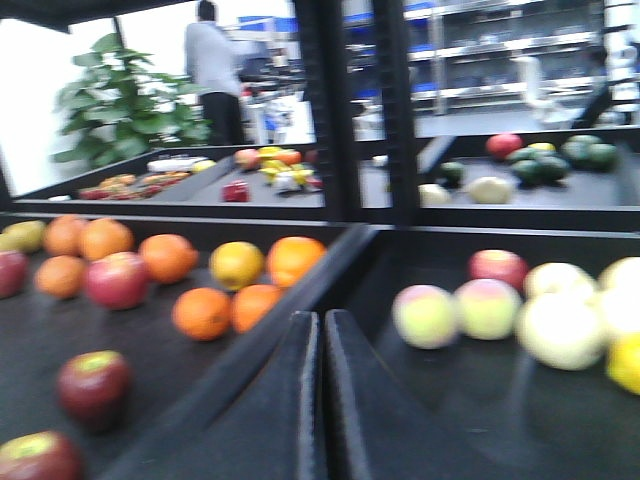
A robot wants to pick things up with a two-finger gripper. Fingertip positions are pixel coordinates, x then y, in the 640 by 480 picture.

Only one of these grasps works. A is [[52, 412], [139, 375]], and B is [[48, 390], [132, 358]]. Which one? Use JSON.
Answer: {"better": "A", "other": "slips"}

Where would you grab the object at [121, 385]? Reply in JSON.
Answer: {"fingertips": [[50, 407], [139, 373]]}

